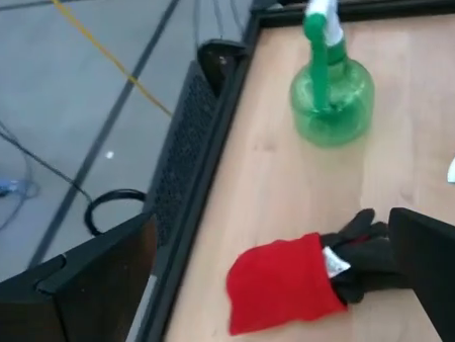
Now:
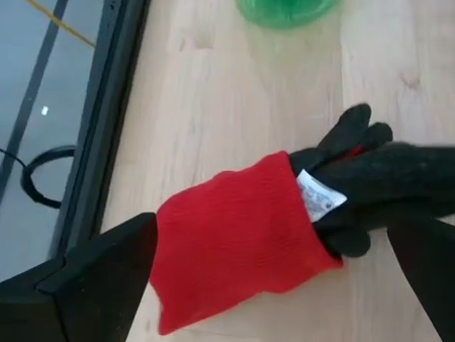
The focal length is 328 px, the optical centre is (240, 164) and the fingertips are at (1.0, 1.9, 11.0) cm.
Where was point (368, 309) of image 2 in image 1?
[362, 339]
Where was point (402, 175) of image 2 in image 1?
[386, 257]
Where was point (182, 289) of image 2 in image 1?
[248, 306]
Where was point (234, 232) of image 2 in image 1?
[282, 277]
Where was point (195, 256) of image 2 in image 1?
[258, 288]
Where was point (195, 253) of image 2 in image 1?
[259, 286]
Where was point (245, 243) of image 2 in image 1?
[288, 284]
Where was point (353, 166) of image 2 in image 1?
[357, 248]
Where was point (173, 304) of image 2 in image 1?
[240, 317]
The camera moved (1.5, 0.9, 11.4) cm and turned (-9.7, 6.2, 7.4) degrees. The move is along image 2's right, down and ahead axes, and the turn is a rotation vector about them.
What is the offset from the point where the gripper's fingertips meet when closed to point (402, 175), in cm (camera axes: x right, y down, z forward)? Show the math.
Match in image 1: (386, 257)
Lens distortion: small
With the camera's turn undone = (386, 257) rotated by (9.7, -6.2, -7.4) degrees = (348, 181)
Parallax in x = 348 - 402 = -54 px
Pixels from centre = 348 - 240 = 108 px
Depth = (focal length × move right - pixels from centre × move ahead) / parallax = (328 × 1.5 - 108 × 11.4) / (-54) = (492 - 1231.2) / (-54) = -739.2 / (-54) = 13.7 cm
Right of the camera = (x - centre x) × depth / focal length = (402 - 240) × 13.7 / 328 = 6.8 cm
Down from the camera = (y - centre y) × depth / focal length = (175 - 164) × 13.7 / 328 = 0.5 cm
From the fingertips = (right, down, depth) - fingertips = (6.8, 0.5, 13.7) - (1.0, 1.9, 11.0) = (5.8, -1.4, 2.7) cm
Between the fingers? no
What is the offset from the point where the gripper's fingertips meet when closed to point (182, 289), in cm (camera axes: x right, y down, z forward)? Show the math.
Match in image 1: (248, 306)
Lens distortion: small
With the camera's turn undone = (248, 306) rotated by (9.7, -6.2, -7.4) degrees = (227, 244)
Parallax in x = 227 - 182 = 45 px
Pixels from centre = 227 - 240 = -13 px
Depth = (focal length × move right - pixels from centre × move ahead) / parallax = (328 × 1.5 - (-13) × 11.4) / 45 = (492 - (-148.2)) / 45 = 640.2 / 45 = 14.2 cm
Right of the camera = (x - centre x) × depth / focal length = (182 - 240) × 14.2 / 328 = -2.5 cm
Down from the camera = (y - centre y) × depth / focal length = (289 - 164) × 14.2 / 328 = 5.4 cm
From the fingertips = (right, down, depth) - fingertips = (-2.5, 5.4, 14.2) - (1.0, 1.9, 11.0) = (-3.5, 3.5, 3.2) cm
Between the fingers? no
